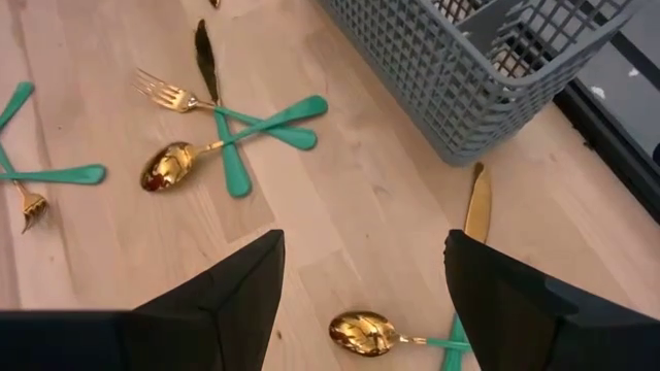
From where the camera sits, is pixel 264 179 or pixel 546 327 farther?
pixel 264 179

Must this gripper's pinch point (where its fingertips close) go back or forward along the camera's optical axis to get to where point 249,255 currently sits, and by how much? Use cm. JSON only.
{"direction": "back", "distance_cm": 2.5}

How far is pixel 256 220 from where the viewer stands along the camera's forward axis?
0.309 meters

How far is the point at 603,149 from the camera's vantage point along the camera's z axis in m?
0.304

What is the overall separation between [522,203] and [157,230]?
0.337m

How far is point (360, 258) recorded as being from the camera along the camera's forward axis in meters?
0.291

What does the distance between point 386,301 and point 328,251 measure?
64 millimetres

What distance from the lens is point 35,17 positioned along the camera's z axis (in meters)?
0.422

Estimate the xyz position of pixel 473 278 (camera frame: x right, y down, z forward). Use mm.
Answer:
(37, 24, 87)

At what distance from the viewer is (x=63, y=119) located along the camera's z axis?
1.192 feet

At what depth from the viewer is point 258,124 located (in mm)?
338

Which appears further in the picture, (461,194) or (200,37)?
(200,37)

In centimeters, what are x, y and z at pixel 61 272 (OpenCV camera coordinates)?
(-24.8, 7.9, 30.2)

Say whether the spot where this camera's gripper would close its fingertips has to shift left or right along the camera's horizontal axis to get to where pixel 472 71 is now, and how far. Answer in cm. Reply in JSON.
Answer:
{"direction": "right", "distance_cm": 7.9}

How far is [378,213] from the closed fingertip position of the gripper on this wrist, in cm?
19.8

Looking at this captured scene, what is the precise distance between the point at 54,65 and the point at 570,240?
0.579 m

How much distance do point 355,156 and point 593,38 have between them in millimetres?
196

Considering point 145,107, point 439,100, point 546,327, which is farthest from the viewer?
point 145,107

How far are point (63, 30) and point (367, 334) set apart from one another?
0.501 meters

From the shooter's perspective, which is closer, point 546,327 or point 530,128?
point 546,327

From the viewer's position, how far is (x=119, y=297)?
291 mm

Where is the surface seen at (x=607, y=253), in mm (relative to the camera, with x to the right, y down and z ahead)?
(234, 56, 280)

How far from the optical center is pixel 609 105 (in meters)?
0.324

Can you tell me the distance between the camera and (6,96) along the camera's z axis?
37.9 cm

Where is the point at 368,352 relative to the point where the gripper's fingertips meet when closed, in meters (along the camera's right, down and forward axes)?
(0.018, 0.111, 0.149)

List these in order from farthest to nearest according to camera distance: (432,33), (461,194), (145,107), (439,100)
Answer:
(145,107)
(461,194)
(439,100)
(432,33)

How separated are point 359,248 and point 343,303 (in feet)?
0.157
